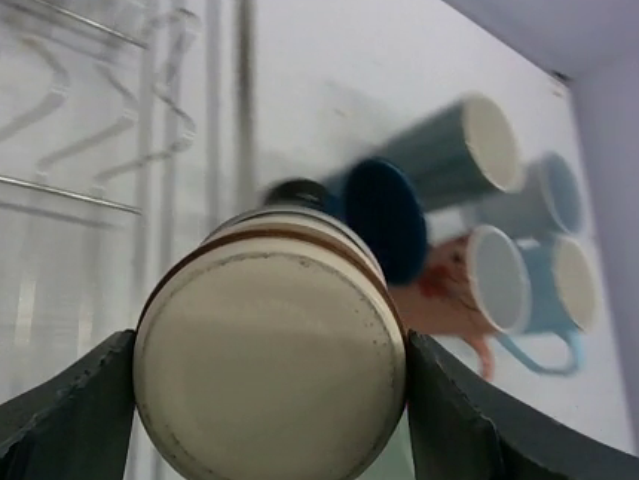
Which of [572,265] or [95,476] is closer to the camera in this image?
[95,476]

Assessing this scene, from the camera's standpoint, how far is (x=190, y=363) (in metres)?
0.13

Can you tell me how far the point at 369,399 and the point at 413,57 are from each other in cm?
54.7

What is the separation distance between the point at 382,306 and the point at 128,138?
279 mm

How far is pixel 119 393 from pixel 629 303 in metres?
0.90

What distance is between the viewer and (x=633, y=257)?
87.1cm

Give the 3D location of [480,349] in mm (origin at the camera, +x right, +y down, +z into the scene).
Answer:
(121, 83, 434)

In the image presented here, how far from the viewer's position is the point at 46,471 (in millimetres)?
90

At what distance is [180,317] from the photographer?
12.7cm

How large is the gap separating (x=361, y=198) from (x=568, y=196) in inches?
10.93

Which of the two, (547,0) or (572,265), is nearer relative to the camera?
(572,265)

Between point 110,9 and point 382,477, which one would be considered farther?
point 110,9

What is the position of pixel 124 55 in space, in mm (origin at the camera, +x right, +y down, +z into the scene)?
(-126, -118, 373)

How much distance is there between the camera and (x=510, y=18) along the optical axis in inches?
31.60

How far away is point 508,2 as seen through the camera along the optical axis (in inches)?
30.39

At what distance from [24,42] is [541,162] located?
0.45 metres

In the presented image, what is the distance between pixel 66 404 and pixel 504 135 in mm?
451

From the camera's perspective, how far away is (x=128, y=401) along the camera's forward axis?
0.13m

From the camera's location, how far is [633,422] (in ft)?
2.73

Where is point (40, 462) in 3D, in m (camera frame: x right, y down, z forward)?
(-0.044, 0.035, 0.088)

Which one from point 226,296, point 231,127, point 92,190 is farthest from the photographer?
point 231,127

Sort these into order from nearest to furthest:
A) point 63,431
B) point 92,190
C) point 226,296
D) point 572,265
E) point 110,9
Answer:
point 63,431
point 226,296
point 92,190
point 110,9
point 572,265

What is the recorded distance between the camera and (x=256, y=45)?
1.508ft
